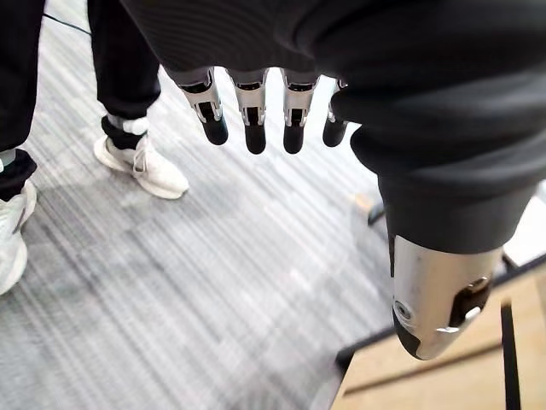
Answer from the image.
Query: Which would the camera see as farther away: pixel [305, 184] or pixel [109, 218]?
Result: Pixel [305, 184] sits farther back.
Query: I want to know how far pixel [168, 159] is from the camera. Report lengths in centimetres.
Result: About 90.1cm from the camera.
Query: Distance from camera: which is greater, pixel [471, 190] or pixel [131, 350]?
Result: Pixel [131, 350] lies farther out.
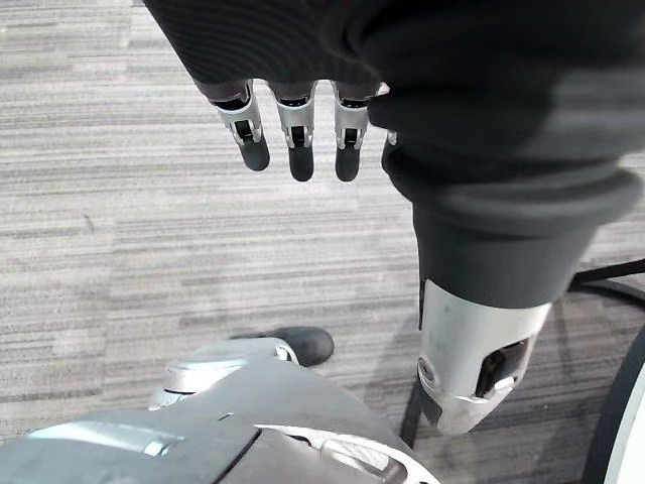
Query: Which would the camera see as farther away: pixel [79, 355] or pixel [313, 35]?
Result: Pixel [79, 355] sits farther back.
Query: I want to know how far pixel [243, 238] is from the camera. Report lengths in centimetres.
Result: About 57.3cm from the camera.
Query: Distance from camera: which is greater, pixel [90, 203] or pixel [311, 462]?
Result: Pixel [90, 203] lies farther out.
